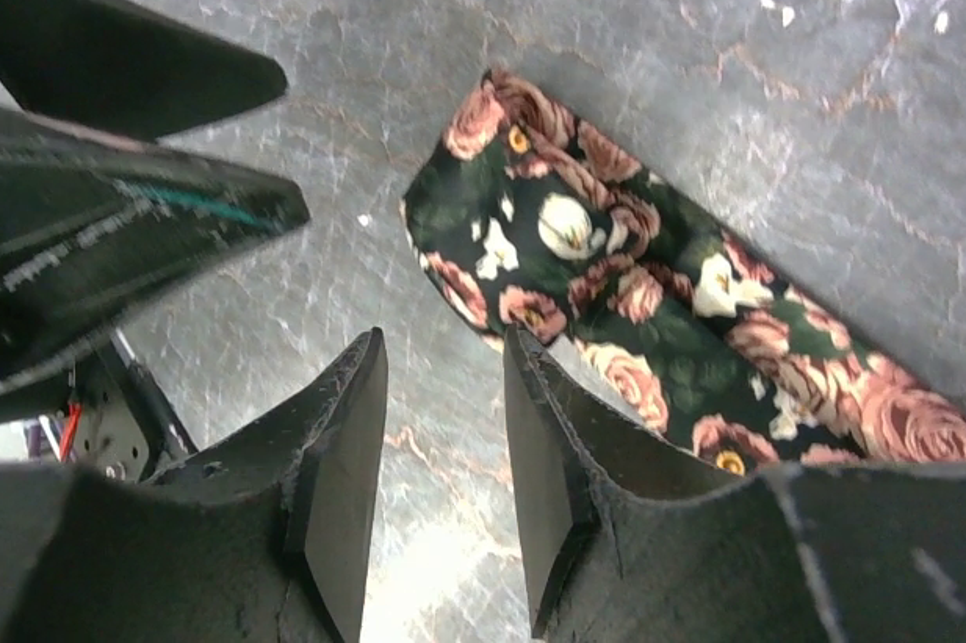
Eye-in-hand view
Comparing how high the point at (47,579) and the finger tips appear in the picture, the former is lower.
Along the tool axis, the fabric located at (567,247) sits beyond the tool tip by 0.02 m.
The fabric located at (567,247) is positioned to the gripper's right.
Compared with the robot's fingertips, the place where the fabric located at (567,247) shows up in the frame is higher.
